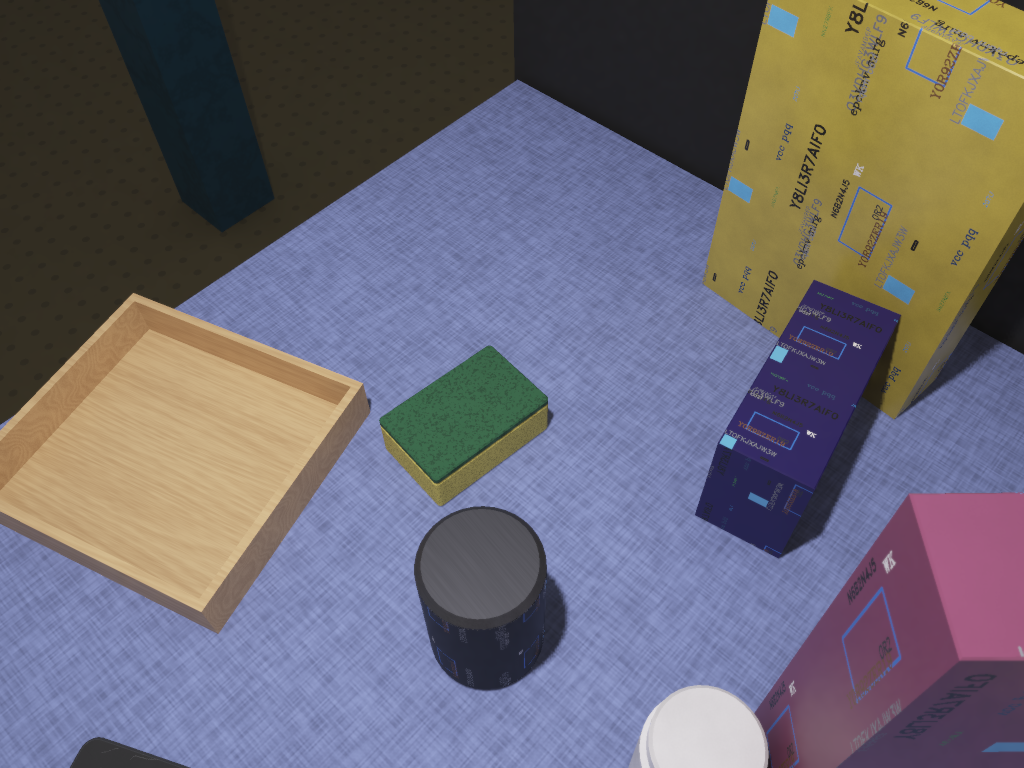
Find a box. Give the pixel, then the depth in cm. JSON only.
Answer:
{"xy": [794, 417], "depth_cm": 56.0}

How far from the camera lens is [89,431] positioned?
67.5 centimetres

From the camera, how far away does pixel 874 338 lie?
59.7 cm

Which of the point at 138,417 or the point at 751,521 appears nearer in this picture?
the point at 751,521

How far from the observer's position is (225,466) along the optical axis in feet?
2.147

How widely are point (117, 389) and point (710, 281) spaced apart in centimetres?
49.0

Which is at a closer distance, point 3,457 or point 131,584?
point 131,584

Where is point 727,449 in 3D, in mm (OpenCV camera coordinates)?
(134, 41, 550)

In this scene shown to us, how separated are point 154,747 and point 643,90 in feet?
2.195

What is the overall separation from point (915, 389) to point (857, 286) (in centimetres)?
9.4

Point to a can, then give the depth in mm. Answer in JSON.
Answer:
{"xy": [483, 595], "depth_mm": 479}

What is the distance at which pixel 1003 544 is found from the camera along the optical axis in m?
0.281

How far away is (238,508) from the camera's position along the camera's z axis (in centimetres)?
63.4

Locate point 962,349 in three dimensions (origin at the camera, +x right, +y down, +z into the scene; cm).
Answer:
(36.3, -2.8, 71.3)

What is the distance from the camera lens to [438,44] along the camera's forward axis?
243.4cm

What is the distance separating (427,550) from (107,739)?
0.236 m

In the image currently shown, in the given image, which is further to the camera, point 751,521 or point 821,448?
point 751,521

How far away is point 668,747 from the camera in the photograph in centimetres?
44.0

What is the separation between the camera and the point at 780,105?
1.932 ft
